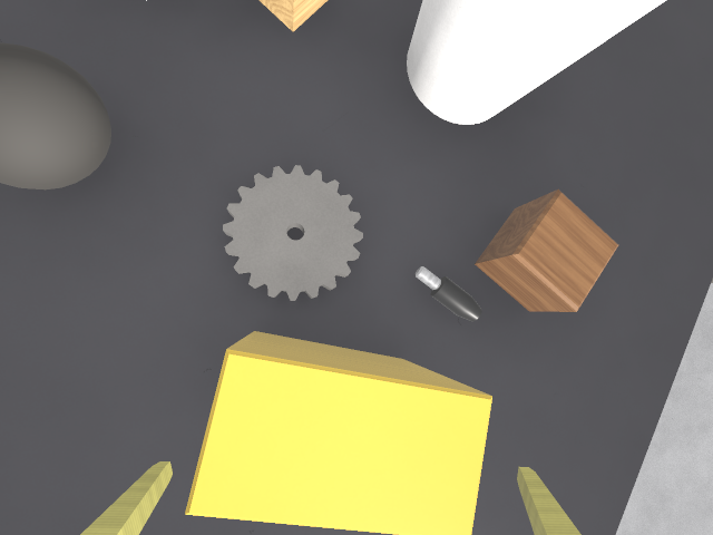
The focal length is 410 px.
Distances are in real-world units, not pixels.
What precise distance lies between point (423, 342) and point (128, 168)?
134mm

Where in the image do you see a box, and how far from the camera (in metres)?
(340, 441), 0.086 metres

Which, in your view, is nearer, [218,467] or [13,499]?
[218,467]

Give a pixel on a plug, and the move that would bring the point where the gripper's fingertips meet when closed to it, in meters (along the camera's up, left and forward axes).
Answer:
[450,294], offset (0.034, -0.042, 0.074)

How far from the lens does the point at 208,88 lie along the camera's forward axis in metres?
0.17

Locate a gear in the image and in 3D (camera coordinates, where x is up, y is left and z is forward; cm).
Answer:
(291, 211), at (2.2, 2.5, 15.9)

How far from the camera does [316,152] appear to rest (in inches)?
6.79

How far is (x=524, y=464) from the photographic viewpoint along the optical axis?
17.4 cm

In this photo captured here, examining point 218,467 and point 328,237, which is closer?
point 218,467

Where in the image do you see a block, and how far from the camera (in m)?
[547,254], 0.148 m

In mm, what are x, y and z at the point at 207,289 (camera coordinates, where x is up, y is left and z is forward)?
(-8, 56, 160)

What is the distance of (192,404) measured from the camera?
0.508 ft

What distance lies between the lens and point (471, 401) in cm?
9.2

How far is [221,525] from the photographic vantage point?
0.499ft

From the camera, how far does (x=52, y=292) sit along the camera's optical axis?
0.15 meters

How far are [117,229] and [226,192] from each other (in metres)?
0.04

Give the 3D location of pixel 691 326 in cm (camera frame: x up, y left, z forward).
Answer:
(-3.0, -17.0, 19.6)

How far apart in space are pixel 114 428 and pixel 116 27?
5.93 inches

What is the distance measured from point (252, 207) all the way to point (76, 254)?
0.06 meters

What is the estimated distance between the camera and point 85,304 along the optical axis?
0.15 m

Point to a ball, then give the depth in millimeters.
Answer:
(19, 116), 118 millimeters
